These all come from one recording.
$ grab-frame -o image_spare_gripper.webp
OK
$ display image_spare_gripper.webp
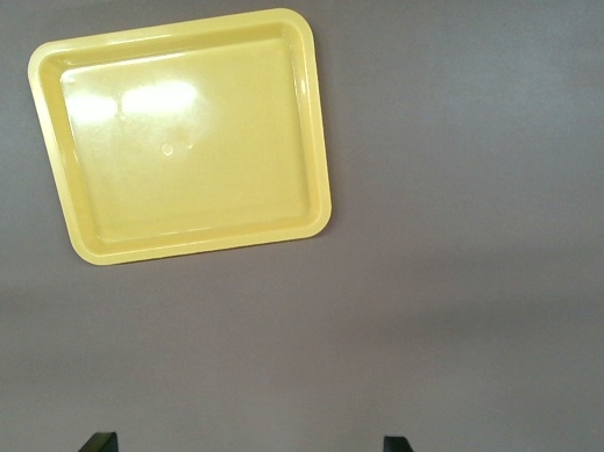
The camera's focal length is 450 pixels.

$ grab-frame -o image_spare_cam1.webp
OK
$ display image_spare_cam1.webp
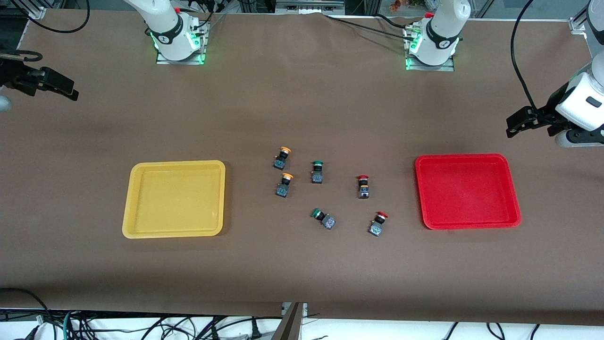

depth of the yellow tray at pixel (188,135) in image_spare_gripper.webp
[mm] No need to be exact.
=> 563 mm
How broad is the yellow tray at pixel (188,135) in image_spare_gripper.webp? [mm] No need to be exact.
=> 336 mm
